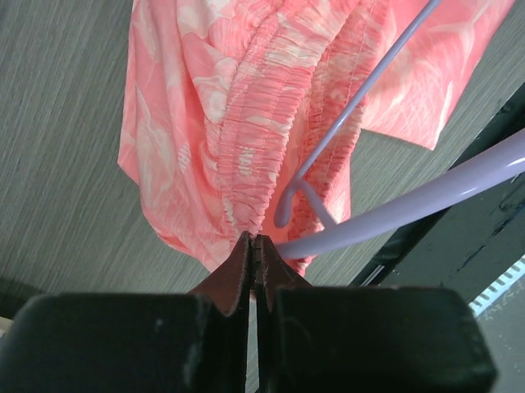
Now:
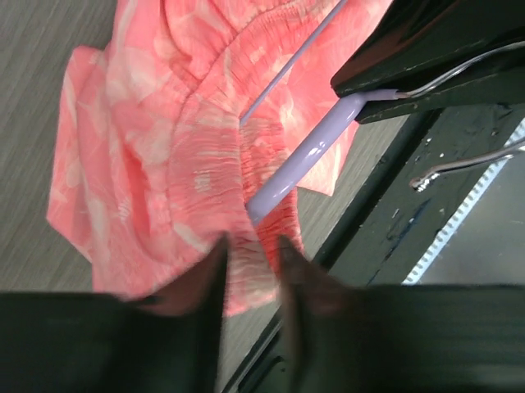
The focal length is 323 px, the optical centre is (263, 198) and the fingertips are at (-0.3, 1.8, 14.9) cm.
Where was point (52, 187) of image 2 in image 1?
[122, 130]
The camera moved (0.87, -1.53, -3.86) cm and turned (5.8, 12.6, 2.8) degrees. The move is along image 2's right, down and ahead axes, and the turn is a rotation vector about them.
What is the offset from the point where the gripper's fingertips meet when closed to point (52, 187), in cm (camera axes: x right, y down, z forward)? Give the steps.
Match in image 1: (122, 130)
Lens distortion: small, but the shift is too small to rely on once the turn is undone
Estimated depth: about 27.9 cm
Right of the camera: about -18.5 cm
Down from the camera: about -0.9 cm
From the fingertips = (right, down, depth) - fingertips = (-18.5, -0.9, 27.9) - (-0.3, 1.8, 14.9) = (-18.2, -2.7, 13.0) cm
Would the fingertips close on that exact spot? no
